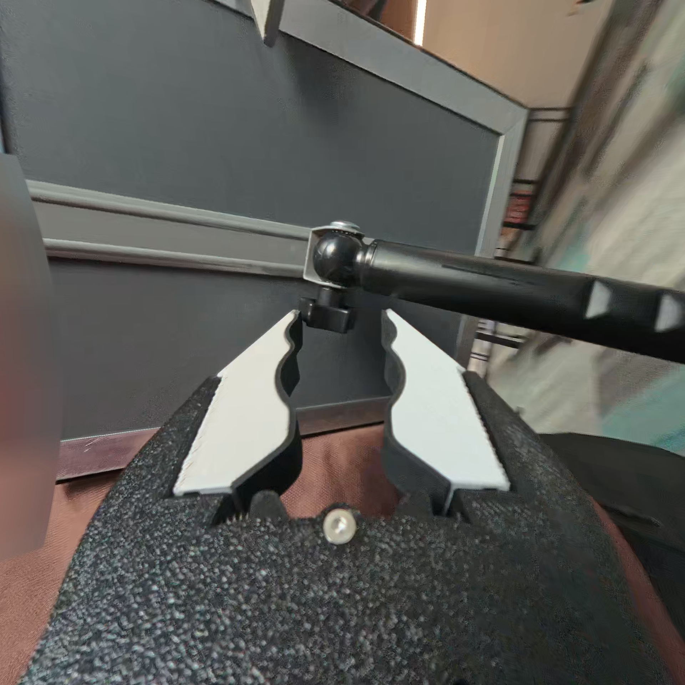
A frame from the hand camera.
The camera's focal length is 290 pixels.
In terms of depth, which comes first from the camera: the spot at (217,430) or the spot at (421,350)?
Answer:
The spot at (217,430).
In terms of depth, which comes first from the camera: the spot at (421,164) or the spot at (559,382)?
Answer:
The spot at (421,164).
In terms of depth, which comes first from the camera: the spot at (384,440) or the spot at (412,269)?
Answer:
The spot at (384,440).
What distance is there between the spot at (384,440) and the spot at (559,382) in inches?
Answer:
~105.9 in.
